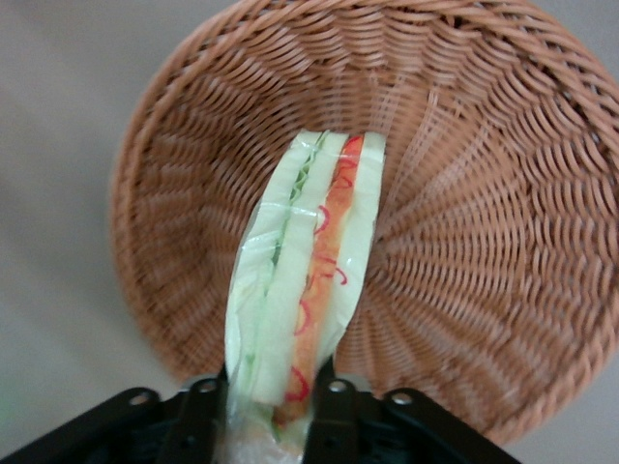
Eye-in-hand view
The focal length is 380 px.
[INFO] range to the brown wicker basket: 247 mm
